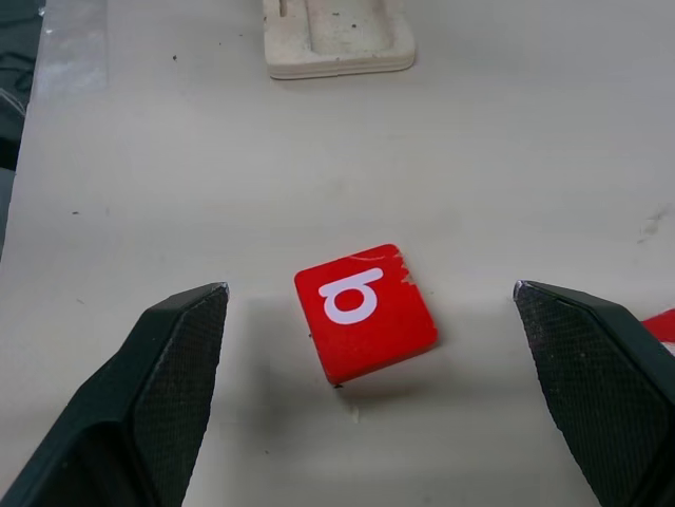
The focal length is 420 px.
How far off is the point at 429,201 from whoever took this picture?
13.3 cm
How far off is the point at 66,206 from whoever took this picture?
13.5 cm
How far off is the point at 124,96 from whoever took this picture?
16.2 cm
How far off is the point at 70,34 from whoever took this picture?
18.1 cm
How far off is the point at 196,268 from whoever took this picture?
12.2 cm
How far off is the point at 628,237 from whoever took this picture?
12.5 cm
